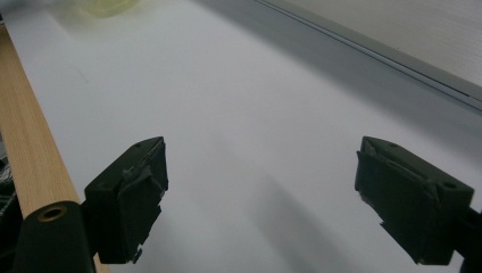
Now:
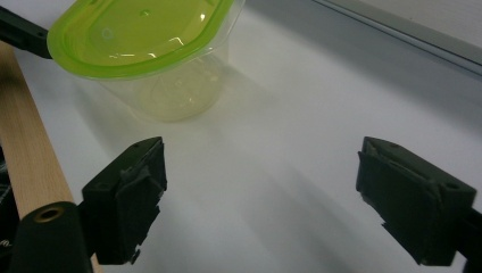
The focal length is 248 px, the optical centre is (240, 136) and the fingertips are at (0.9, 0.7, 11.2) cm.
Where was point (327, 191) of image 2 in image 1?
[316, 197]
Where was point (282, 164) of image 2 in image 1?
[274, 171]
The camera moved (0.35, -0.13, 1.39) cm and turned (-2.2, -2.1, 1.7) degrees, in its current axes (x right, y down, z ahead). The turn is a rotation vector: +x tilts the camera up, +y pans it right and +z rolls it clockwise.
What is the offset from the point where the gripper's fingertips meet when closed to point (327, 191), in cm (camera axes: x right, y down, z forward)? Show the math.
Same point in image 1: (316, 197)
Lens distortion: small
With the camera's turn undone = (316, 197) rotated by (2.2, 2.1, -1.7) degrees = (327, 185)
Disparity in y = 185 - 191 = -6 px, too small to triangulate
Estimated depth ≈ 13.5 cm
Right of the camera = (x - centre x) * depth / focal length = (327 - 240) * 13.5 / 248 = 4.7 cm
Down from the camera = (y - centre y) * depth / focal length = (191 - 136) * 13.5 / 248 = 3.0 cm
Offset = (right, down, depth) - fingertips = (4.7, 3.0, 13.5) - (0.9, 0.7, 11.2) = (3.8, 2.3, 2.3) cm
Would the fingertips close on that exact spot? no
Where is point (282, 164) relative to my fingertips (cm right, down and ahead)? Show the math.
Same point in image 1: (274, 171)
Lens distortion: small
With the camera's turn undone = (274, 171) rotated by (2.2, 2.1, -1.7) degrees = (284, 160)
Disparity in y = 160 - 164 = -4 px, too small to triangulate
Estimated depth ≈ 14.7 cm
Right of the camera = (x - centre x) * depth / focal length = (282 - 240) * 14.7 / 248 = 2.5 cm
Down from the camera = (y - centre y) * depth / focal length = (164 - 136) * 14.7 / 248 = 1.7 cm
Offset = (right, down, depth) - fingertips = (2.5, 1.7, 14.7) - (0.9, 0.7, 11.2) = (1.6, 1.0, 3.5) cm
Would the fingertips close on that exact spot? no
